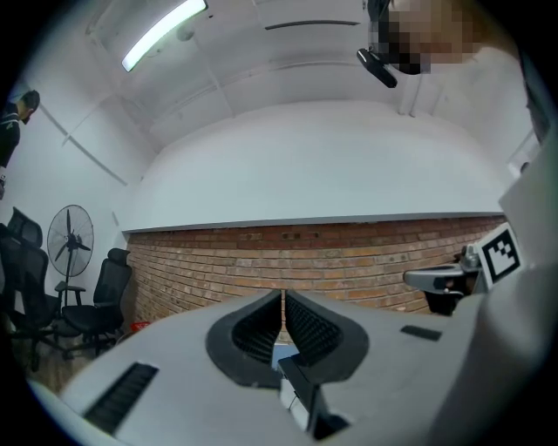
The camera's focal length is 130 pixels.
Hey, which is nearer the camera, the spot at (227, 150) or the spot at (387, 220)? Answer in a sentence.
The spot at (387, 220) is the nearer one.
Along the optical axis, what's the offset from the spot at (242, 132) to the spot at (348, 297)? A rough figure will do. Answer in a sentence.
I'd say -24 inches.
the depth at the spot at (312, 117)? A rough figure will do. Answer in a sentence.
I'd estimate 42 inches.
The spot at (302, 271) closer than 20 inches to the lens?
nope
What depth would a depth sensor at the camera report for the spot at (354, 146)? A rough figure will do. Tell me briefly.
Close to 32 inches.
